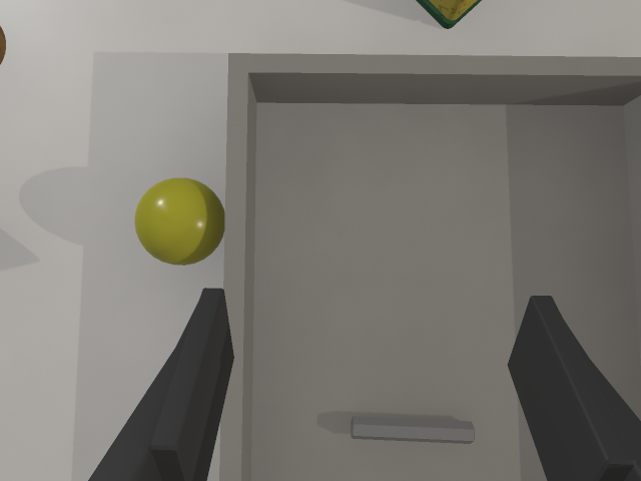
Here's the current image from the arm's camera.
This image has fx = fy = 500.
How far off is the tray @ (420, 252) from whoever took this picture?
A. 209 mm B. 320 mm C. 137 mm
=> A
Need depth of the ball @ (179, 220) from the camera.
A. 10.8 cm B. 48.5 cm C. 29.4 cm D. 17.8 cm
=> D
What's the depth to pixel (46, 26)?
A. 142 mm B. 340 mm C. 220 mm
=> C
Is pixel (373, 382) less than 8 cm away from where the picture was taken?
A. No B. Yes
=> A
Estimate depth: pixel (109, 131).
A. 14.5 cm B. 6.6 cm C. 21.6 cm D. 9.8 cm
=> C
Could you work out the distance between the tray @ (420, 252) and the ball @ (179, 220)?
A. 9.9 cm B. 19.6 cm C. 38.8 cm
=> A
